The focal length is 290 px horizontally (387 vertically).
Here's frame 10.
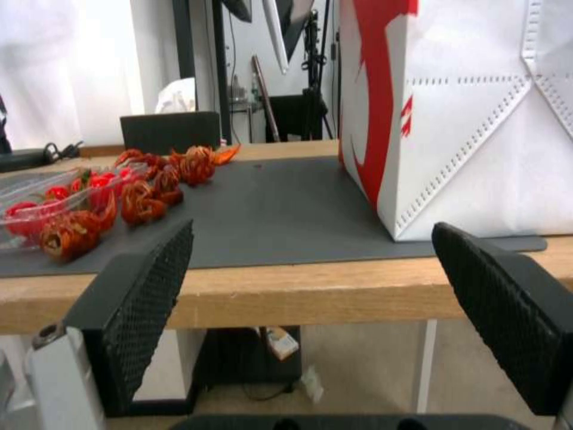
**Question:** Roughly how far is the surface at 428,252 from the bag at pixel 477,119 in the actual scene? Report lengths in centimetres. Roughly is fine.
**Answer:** 9 cm

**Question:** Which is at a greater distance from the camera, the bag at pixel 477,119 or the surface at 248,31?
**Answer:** The surface at 248,31

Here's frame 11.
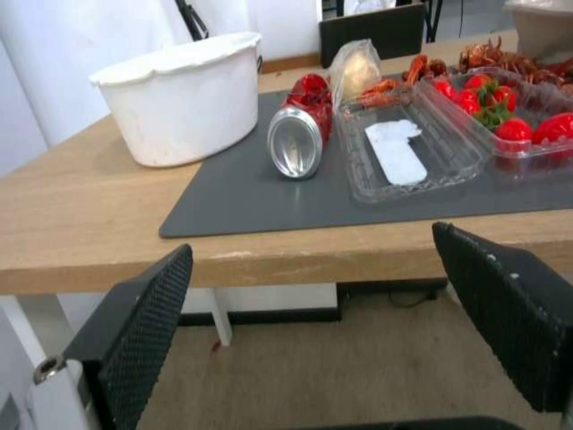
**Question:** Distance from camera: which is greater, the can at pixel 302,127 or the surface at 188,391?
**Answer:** The surface at 188,391

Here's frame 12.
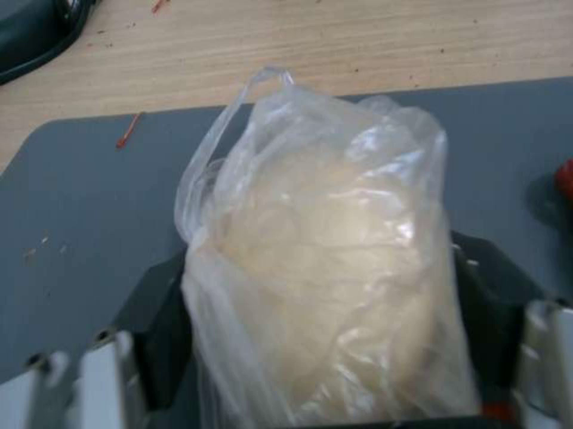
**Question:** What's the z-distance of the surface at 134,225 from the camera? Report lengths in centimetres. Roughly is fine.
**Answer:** 16 cm

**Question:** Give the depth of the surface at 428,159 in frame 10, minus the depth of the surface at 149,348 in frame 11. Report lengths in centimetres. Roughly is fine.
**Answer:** 14 cm

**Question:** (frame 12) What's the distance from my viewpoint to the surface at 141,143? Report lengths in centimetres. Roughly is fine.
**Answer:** 19 cm

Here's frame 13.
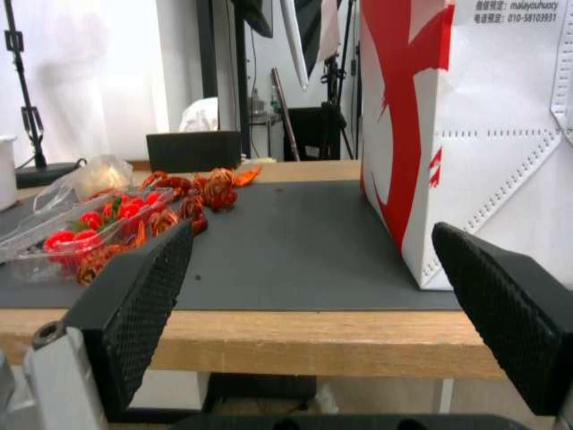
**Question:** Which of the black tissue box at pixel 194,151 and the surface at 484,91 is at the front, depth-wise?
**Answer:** The surface at 484,91

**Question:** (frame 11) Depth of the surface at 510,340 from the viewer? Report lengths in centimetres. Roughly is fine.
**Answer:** 8 cm

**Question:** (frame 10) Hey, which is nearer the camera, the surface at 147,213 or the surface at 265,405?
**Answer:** The surface at 147,213

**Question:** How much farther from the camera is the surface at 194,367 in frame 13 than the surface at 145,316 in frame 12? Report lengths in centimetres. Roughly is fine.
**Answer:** 12 cm

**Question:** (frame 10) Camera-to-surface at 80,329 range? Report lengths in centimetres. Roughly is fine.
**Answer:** 7 cm

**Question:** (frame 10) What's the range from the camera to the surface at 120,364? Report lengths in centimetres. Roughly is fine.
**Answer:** 7 cm

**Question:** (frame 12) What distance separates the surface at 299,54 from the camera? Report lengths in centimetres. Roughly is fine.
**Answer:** 24 cm

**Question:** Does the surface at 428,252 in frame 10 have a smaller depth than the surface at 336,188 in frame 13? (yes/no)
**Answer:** Yes

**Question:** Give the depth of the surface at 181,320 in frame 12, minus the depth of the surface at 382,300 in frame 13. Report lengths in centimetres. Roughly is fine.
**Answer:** -13 cm

